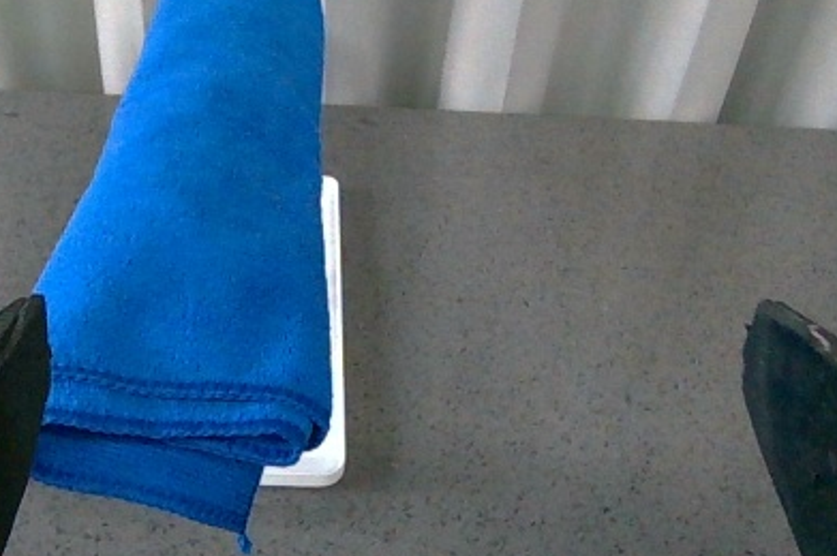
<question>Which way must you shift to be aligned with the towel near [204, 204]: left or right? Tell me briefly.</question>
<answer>Looks like left.</answer>
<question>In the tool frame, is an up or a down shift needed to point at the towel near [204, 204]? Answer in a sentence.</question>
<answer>It's down.</answer>
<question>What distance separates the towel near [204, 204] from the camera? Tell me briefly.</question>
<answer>Close to 32.7 cm.</answer>
